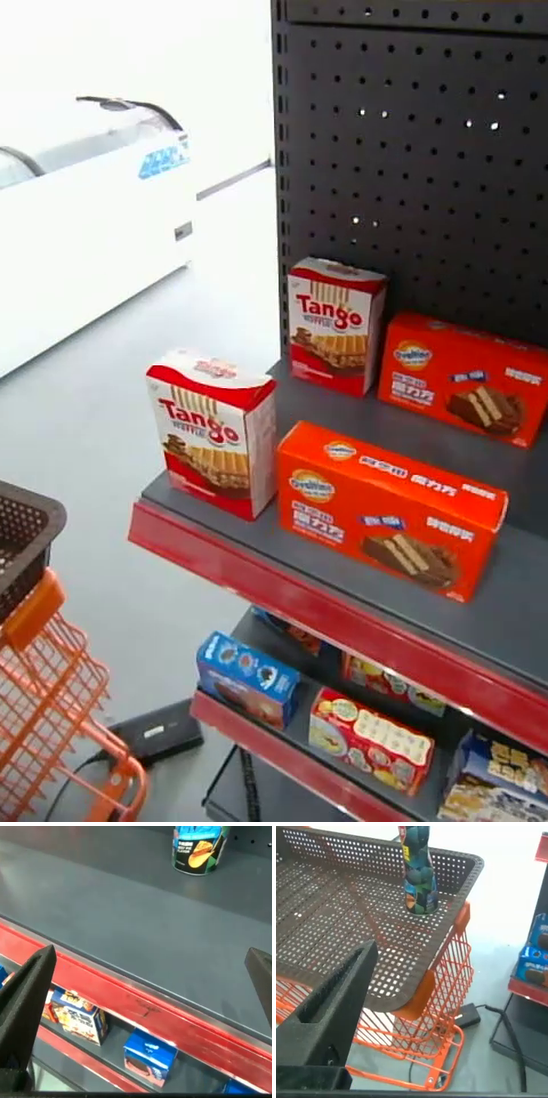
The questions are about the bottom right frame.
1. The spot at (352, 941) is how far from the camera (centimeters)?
Maybe 42.2 cm.
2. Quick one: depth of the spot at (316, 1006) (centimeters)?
About 9.3 cm.
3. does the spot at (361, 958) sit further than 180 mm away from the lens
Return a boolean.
false
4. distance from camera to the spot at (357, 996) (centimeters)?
Its depth is about 10.9 cm.
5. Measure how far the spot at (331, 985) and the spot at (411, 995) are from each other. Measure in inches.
Straight line: 6.8 in.
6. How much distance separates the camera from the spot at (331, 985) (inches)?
About 4.0 in from the camera.
